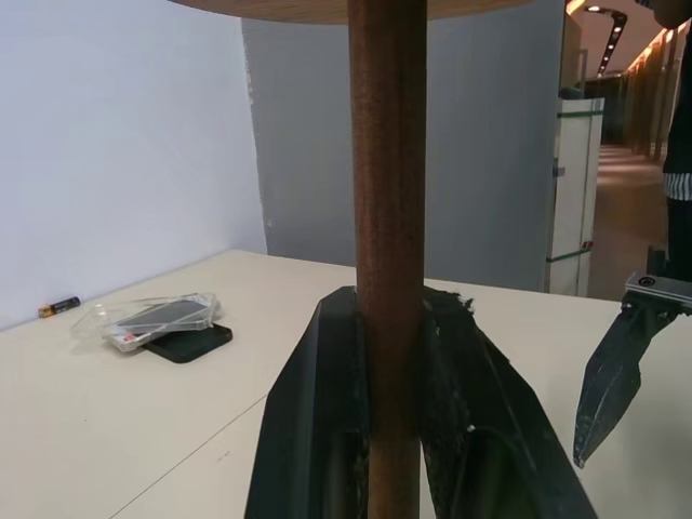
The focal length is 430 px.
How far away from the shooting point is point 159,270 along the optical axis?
2.543 feet

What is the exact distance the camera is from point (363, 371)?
0.07 m

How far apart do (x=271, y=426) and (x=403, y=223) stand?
38 millimetres

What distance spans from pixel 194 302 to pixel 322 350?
0.54m

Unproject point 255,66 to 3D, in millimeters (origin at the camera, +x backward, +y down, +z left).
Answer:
(-872, -400, 186)

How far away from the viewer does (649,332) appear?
0.21m

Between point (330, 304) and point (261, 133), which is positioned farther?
point (261, 133)

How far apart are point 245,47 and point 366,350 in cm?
93.4

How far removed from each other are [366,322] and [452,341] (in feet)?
0.05

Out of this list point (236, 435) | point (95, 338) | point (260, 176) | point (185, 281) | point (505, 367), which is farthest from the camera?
point (260, 176)

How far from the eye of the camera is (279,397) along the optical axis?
0.210ft

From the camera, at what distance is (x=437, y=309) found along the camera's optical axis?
0.08m

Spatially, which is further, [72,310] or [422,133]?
[72,310]

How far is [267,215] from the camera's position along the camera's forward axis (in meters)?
1.02

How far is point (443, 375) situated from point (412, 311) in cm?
1.4

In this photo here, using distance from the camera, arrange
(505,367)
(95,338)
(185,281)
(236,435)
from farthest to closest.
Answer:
1. (185,281)
2. (95,338)
3. (236,435)
4. (505,367)

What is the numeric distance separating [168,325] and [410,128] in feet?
1.60

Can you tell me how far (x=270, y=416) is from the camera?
6.2 centimetres

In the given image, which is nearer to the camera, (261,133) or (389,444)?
(389,444)

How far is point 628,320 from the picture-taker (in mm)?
207

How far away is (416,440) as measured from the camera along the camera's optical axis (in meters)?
0.08

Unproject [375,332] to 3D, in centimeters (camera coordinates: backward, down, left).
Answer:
(-7.7, 1.3, -0.5)

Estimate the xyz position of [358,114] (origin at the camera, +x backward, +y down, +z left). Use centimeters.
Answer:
(-7.3, -2.5, -0.2)
